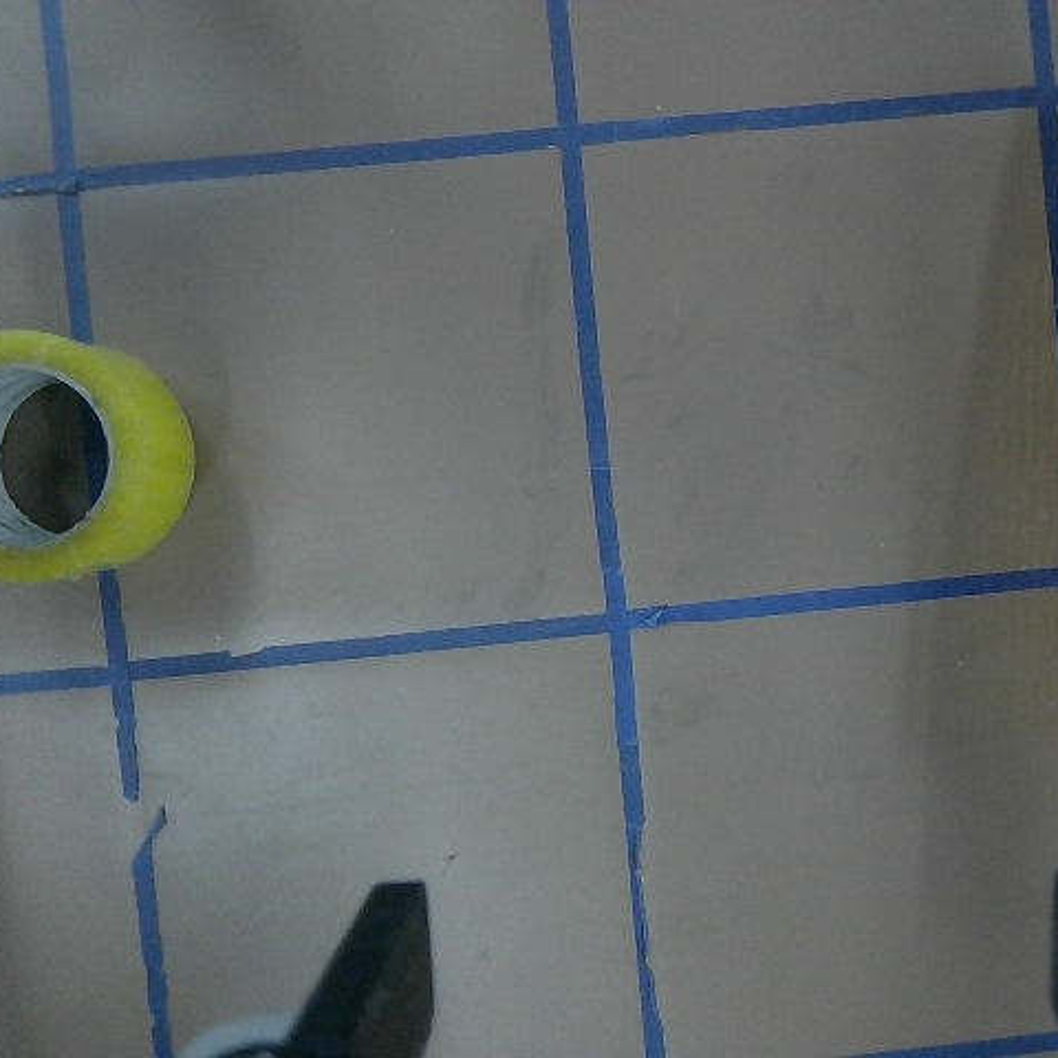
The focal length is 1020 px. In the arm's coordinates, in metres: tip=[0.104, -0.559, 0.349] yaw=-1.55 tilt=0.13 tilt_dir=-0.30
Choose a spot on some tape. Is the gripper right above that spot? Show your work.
Tape: pixel (1, 369)
Going straight down, the gripper lands at: (661, 666)
Gap right in the picture: about -0.287 m
Gap up in the picture: about 0.142 m
Picture right, in the arm's axes = (cos(yaw), sin(yaw)) = (cos(-1.55), sin(-1.55)) = (0.021, -1.000)
Picture up, in the arm's axes = (-sin(yaw), cos(yaw)) = (1.000, 0.021)
Move = gap right * picture right + gap up * picture up = -0.287 * (0.021, -1.000) + 0.142 * (1.000, 0.021) = (0.136, 0.290) m
Target = tip + move = (0.104, -0.559) + (0.136, 0.290) = (0.240, -0.269) m
Length of the move = sqrt(0.136^2 + 0.290^2) = 0.320 m
Lined up (within 0.02 m)? 0.320 >= 0.02, so no
